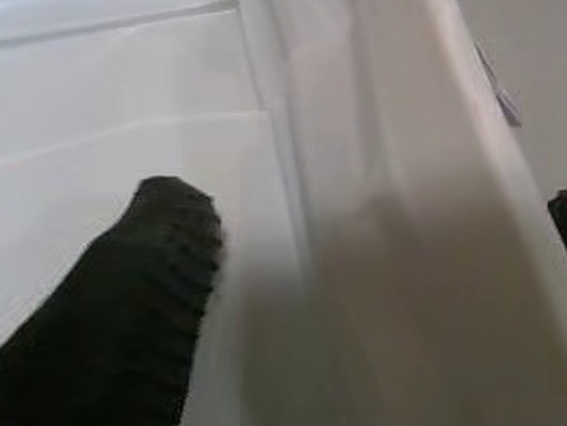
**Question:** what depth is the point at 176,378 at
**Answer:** 3.1 in

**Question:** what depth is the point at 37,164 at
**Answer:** 4.7 in

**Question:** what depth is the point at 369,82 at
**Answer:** 4.0 in

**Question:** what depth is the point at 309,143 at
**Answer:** 4.5 in

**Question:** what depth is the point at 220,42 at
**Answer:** 5.0 in

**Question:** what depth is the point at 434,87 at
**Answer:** 3.4 in

